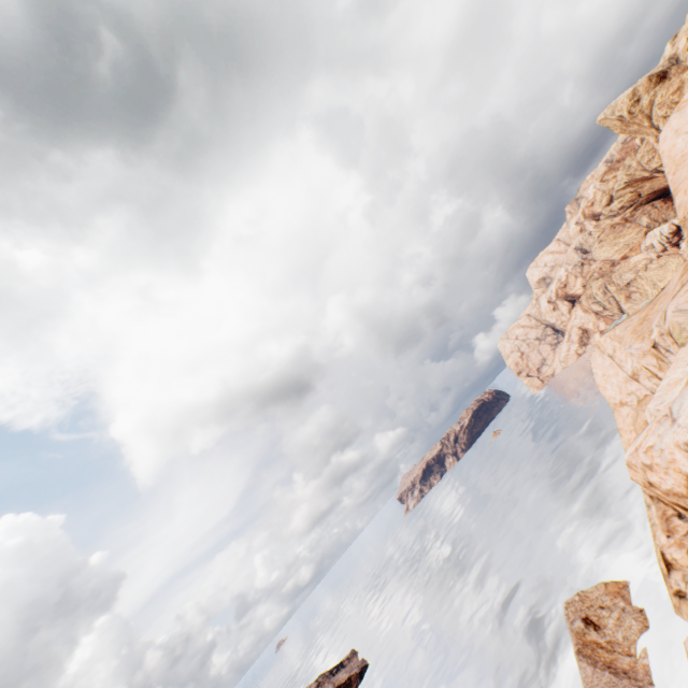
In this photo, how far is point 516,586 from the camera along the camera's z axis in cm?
5597

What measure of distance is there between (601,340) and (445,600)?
2705 inches

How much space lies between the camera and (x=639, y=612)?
112 ft

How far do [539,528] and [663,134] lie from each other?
63323 mm

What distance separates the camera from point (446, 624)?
6669cm

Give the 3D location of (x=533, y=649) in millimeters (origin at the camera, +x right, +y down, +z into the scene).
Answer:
(23476, 37841, 42562)

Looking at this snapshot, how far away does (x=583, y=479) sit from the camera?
63125mm

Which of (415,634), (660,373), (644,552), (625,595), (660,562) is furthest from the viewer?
(415,634)

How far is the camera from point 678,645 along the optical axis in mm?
29078

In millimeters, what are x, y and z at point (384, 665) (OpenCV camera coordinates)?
(9001, 71892, 76812)

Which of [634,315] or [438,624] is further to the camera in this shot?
[438,624]

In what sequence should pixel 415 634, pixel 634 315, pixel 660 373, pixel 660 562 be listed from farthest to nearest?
1. pixel 415 634
2. pixel 660 562
3. pixel 634 315
4. pixel 660 373

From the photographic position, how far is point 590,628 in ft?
117

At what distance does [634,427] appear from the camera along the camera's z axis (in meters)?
34.1

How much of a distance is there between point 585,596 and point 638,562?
6993 millimetres

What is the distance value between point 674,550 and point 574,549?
22616 mm

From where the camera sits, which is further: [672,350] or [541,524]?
[541,524]

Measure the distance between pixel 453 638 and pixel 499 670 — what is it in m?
18.2

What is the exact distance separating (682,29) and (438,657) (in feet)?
463

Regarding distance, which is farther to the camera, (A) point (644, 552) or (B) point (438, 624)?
(B) point (438, 624)

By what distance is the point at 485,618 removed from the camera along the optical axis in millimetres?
56656

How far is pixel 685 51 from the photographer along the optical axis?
74812 mm

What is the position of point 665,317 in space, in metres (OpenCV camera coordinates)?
(21.44, -1.75, 22.91)
